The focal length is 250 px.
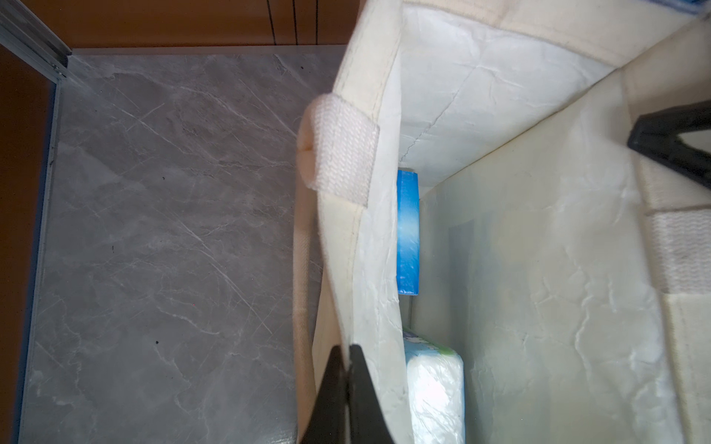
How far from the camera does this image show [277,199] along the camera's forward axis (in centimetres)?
36.2

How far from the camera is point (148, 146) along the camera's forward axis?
35.5 centimetres

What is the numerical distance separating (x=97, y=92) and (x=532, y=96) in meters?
0.53

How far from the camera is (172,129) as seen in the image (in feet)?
1.20

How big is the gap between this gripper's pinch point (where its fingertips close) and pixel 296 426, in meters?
0.29

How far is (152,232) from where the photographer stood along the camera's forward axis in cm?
33.3

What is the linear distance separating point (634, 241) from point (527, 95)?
9.5 centimetres

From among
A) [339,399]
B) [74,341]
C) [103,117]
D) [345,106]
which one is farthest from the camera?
[103,117]

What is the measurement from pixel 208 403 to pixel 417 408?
25.5cm

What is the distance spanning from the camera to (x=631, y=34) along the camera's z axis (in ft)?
0.37

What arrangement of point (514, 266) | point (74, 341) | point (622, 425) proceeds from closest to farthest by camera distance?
1. point (622, 425)
2. point (514, 266)
3. point (74, 341)

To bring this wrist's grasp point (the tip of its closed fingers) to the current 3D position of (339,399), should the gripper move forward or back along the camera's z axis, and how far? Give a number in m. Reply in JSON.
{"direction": "back", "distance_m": 0.027}

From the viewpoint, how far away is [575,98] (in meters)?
0.15

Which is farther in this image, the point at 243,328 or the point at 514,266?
the point at 243,328

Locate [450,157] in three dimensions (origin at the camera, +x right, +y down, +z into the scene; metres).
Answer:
(0.095, -0.053, 0.233)

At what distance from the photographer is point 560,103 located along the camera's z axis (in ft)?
0.49

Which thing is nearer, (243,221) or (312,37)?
(243,221)

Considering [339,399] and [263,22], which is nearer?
[339,399]

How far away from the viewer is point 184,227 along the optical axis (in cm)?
33.9

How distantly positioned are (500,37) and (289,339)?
13.58 inches

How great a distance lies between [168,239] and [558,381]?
16.83 inches

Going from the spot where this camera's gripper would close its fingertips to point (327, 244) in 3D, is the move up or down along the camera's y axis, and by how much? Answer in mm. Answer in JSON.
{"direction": "up", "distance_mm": 42}

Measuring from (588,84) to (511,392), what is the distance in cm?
21.3

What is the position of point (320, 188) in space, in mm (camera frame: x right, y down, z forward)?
(-10, -10, 85)

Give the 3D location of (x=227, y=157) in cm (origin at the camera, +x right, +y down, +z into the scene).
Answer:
(-17.8, -8.3, 36.6)

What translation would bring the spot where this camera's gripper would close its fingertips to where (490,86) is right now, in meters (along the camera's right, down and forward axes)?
(0.083, -0.123, 0.051)

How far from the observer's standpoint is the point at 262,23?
0.40 metres
